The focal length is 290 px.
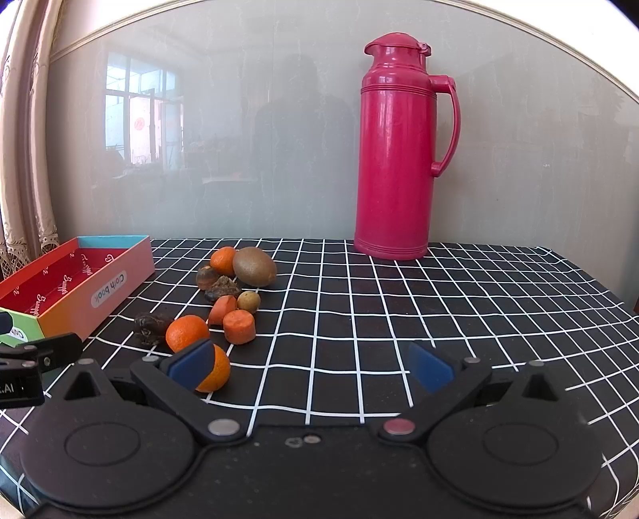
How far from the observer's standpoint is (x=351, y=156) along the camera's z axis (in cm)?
53.1

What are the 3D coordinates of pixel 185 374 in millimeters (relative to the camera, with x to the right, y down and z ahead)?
(-47, 38, 98)

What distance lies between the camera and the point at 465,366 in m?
0.085

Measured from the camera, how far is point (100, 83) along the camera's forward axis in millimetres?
465

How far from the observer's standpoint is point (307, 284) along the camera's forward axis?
1.269 feet

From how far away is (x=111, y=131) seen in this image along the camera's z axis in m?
0.515

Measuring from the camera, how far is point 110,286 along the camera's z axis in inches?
11.74

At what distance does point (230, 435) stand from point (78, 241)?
1.713 feet

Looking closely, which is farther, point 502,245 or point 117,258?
point 502,245

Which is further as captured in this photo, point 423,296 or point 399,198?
point 399,198

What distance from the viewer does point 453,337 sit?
279mm

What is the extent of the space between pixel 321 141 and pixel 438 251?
0.299 meters

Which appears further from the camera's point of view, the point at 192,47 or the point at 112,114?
the point at 112,114

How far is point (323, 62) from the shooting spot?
460 millimetres

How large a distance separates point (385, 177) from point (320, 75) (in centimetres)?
24.6

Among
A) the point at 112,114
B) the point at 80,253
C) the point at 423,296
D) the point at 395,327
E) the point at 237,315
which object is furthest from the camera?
the point at 112,114

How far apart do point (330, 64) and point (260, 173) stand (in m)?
0.255

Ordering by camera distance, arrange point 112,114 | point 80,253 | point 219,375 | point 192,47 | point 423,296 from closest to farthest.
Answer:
point 219,375
point 423,296
point 80,253
point 192,47
point 112,114

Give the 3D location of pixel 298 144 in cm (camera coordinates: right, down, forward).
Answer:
(-2.5, -24.2, 52.7)

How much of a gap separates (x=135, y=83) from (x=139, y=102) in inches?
2.02

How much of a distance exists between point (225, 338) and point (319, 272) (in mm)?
186

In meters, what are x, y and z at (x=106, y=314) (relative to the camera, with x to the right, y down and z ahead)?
(-0.244, 0.051, 0.291)

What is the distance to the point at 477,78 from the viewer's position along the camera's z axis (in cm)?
44.0
